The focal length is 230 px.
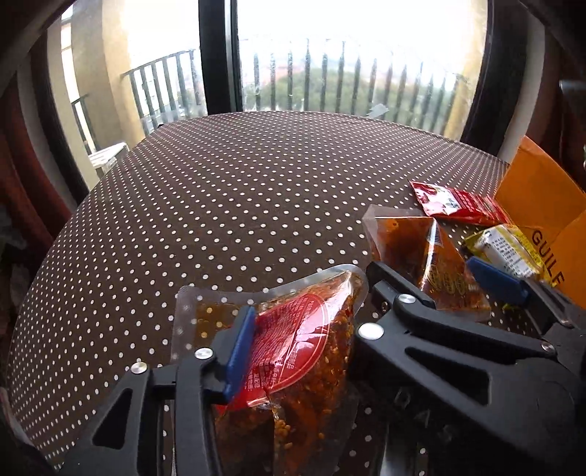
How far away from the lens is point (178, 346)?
11.5cm

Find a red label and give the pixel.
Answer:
(293, 348)

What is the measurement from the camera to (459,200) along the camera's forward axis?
0.20 metres

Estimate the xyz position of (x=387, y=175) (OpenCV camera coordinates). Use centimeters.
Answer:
(10.5, -8.3, 23.0)

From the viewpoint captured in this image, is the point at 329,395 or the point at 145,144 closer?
the point at 329,395

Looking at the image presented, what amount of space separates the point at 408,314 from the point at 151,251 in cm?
18.6

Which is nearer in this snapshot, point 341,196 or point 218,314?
point 218,314

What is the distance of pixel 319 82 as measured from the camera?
468 millimetres

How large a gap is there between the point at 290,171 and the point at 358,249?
12.0cm

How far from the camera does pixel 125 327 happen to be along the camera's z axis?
117mm

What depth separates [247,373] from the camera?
0.264ft

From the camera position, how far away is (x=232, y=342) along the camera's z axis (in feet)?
0.27

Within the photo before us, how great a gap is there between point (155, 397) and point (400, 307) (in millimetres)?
103

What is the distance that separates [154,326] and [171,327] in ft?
0.04

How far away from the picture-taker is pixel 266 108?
525mm

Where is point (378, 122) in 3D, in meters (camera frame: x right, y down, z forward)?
(0.158, -0.242, 0.355)

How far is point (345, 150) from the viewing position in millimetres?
266
